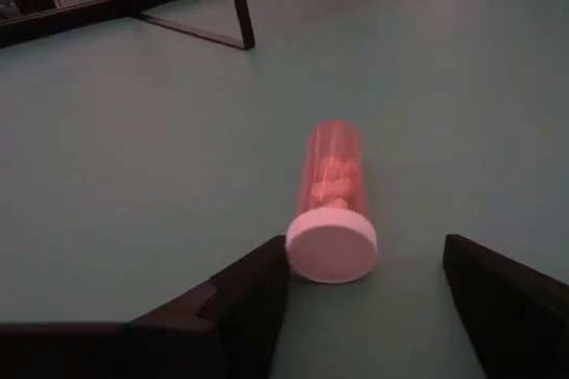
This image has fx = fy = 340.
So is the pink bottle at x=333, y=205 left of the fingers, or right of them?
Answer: Left.
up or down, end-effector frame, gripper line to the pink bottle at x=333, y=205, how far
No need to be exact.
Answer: Up by 2cm.
